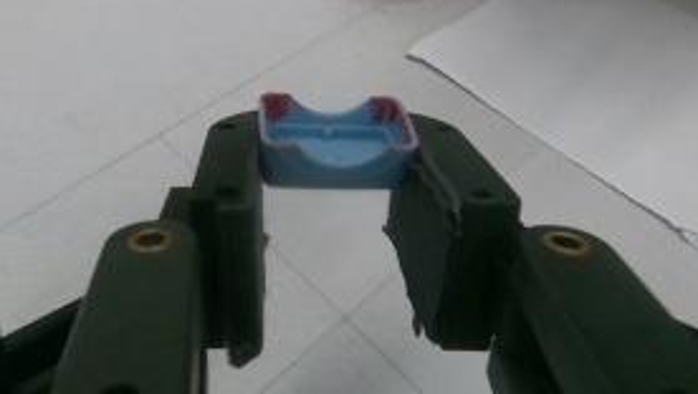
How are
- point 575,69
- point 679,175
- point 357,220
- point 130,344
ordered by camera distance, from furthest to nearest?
point 575,69, point 679,175, point 357,220, point 130,344

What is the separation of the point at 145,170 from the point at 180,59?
0.056 meters

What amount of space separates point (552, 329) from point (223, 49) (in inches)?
7.17

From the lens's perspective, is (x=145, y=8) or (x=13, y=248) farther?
(x=145, y=8)

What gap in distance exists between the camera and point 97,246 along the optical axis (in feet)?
0.523

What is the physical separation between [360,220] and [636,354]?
0.379 ft

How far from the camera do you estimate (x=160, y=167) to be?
7.06 inches

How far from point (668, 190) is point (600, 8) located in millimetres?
97

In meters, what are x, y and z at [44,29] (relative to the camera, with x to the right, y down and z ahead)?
(-0.126, -0.070, 0.217)

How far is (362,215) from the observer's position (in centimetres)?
17.5

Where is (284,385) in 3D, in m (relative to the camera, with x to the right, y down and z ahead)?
(-0.017, 0.049, 0.141)

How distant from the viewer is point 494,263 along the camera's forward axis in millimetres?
86

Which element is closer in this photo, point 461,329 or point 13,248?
point 461,329

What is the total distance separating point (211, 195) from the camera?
80mm

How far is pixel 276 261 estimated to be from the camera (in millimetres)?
162

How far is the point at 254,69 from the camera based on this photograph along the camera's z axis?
211 mm

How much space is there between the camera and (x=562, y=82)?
0.218m
